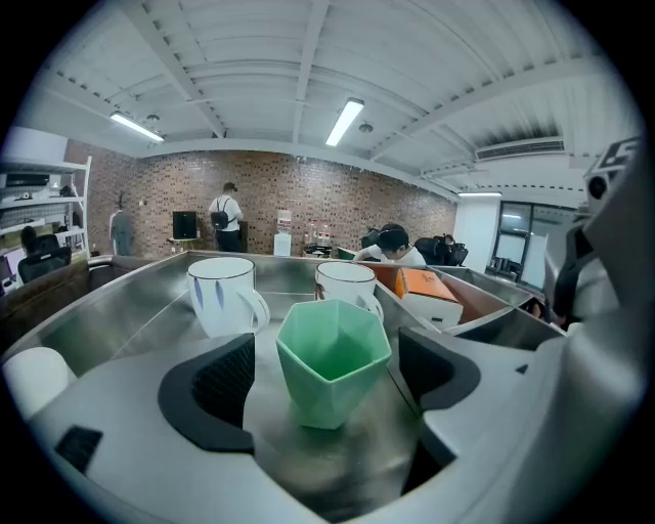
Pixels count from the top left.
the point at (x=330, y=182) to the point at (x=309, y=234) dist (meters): 1.18
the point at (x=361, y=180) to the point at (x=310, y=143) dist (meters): 1.33
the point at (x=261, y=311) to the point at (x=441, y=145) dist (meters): 3.57
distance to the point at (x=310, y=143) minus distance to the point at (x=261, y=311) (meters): 2.52
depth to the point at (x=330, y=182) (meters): 2.99
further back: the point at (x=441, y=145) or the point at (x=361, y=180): point at (x=361, y=180)
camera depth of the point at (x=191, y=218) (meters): 2.13
